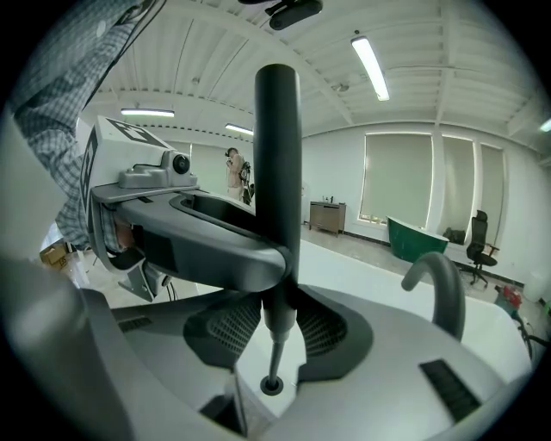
Question: depth of the spot at (344,240)
In cm, please. Leave out the unit.
Answer: 288

Question: depth from camera for the spot at (228,105)
In cm, please. Leave out the unit.
Answer: 228

Question: Where along the depth axis is the spot at (327,278), counting from the camera in cm? Leave out the unit.
Answer: 61

Question: What's the depth of the spot at (325,199) in this frame in cm? Leave out the unit.
Answer: 354

